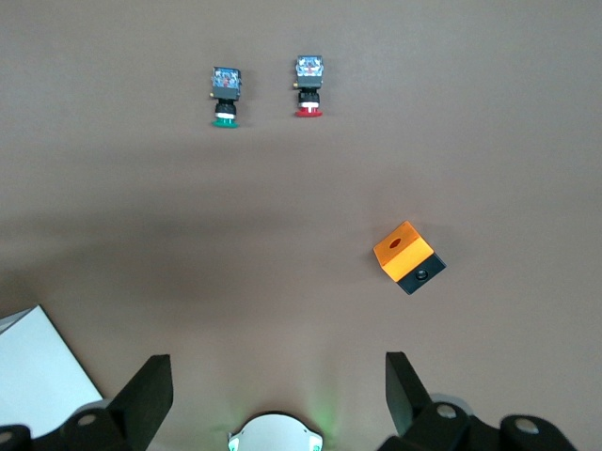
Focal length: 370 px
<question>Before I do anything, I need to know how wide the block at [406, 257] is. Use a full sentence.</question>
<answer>The block at [406, 257] is roughly 7 centimetres across.</answer>
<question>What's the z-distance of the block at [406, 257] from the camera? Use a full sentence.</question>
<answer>The camera is separated from the block at [406, 257] by 52 centimetres.</answer>
